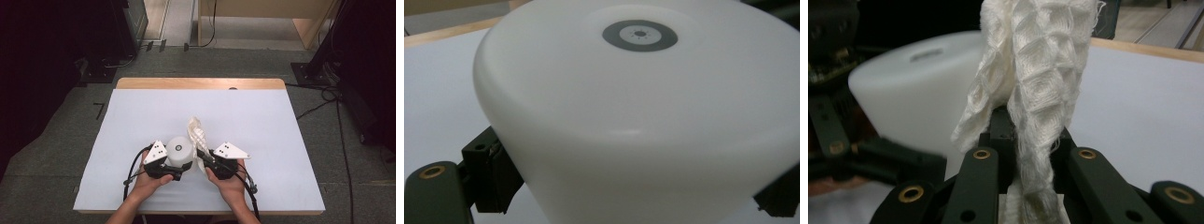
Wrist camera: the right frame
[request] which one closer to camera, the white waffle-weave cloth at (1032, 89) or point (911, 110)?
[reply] The white waffle-weave cloth at (1032, 89).
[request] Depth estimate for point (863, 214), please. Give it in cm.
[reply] Roughly 20.1 centimeters.
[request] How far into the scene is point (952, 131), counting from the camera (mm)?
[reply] Roughly 97 millimeters.
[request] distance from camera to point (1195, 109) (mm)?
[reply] Roughly 236 millimeters.
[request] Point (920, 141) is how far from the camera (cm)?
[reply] Roughly 11.4 centimeters.
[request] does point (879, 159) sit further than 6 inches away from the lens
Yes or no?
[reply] No.
